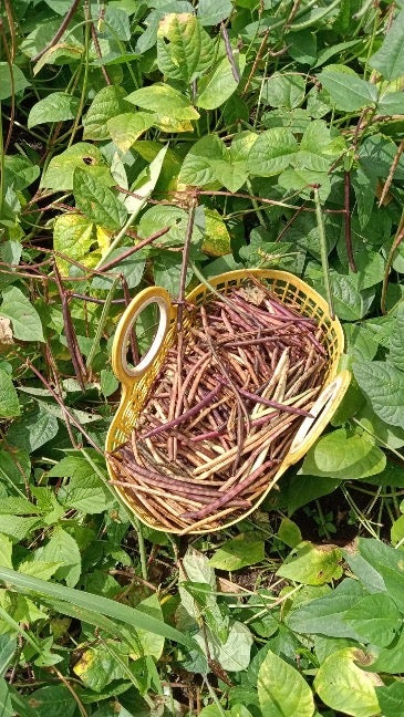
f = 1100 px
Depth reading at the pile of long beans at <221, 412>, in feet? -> 4.8
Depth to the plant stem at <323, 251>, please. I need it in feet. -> 4.5
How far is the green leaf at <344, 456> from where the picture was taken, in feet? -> 4.5
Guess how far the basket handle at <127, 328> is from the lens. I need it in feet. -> 4.3
